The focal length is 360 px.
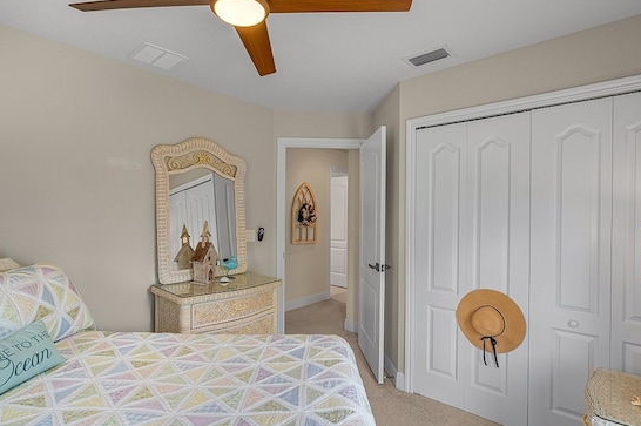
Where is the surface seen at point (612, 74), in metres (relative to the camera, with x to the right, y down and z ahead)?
(1.58, -0.75, 2.01)

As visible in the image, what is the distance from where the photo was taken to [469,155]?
2517 mm

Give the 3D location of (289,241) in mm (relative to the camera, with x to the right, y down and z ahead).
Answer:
(-449, 402, 5117)

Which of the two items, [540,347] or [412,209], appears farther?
[412,209]

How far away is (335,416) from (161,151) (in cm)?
225

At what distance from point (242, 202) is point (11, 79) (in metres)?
1.76

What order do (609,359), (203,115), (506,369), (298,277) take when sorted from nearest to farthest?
(609,359) → (506,369) → (203,115) → (298,277)

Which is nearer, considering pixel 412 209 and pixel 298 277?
pixel 412 209

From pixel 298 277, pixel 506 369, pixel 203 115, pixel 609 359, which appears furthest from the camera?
pixel 298 277

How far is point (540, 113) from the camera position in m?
2.23

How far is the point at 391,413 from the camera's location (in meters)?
2.48

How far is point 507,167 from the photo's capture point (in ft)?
7.74

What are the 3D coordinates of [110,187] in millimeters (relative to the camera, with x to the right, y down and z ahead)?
(-1418, -174, 2397)

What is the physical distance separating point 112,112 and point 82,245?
35.8 inches

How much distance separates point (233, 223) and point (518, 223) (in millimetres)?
2214

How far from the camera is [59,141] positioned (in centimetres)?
214

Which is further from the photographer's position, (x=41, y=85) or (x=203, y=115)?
(x=203, y=115)

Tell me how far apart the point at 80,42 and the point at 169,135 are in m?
0.79

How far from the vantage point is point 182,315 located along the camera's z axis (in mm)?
2324

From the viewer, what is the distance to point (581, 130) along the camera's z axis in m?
2.10

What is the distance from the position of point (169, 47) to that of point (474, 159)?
6.95 ft

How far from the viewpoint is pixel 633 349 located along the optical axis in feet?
6.36

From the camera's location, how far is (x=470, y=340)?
2.51 meters
